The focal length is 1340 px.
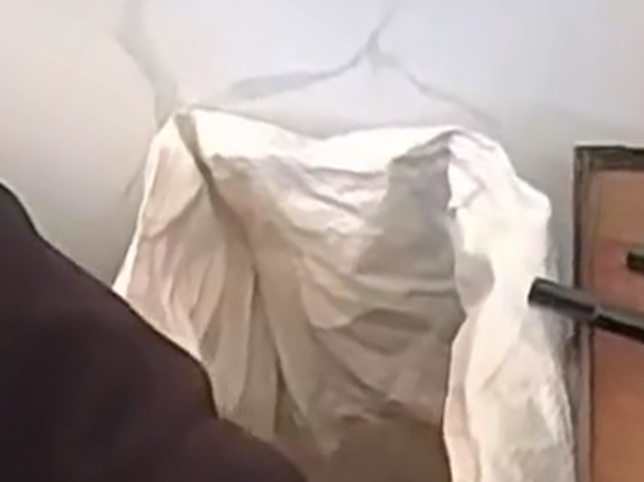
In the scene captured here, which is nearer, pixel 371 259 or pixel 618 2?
pixel 371 259

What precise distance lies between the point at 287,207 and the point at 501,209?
0.108m

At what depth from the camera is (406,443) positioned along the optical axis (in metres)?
0.709

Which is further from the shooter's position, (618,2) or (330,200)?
(618,2)

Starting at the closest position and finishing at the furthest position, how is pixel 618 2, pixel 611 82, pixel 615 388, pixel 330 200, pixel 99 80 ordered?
pixel 615 388
pixel 330 200
pixel 99 80
pixel 618 2
pixel 611 82

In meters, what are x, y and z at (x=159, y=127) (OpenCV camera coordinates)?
(-0.082, -0.057, 0.673)

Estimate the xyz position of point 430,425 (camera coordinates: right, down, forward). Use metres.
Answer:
(0.057, 0.097, 0.698)

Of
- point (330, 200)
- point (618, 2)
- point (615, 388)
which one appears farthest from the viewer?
point (618, 2)

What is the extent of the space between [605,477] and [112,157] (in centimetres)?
33.5

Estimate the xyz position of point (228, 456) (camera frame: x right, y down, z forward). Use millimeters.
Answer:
(-19, 45, 274)

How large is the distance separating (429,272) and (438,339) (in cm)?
3.6

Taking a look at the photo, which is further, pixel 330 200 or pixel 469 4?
pixel 469 4

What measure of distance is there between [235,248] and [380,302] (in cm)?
8.2

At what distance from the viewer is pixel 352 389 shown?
0.694 metres

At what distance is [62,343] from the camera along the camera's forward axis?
0.285 m

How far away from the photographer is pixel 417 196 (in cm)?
64.3

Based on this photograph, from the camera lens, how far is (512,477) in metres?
0.505

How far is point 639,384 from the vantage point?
1.663 feet

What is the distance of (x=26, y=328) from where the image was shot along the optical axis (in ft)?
0.941

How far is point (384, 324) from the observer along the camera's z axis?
0.662 m

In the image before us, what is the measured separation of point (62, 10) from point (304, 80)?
12.5 cm

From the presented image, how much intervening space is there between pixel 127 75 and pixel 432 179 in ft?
0.543

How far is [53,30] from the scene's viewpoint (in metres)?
0.677
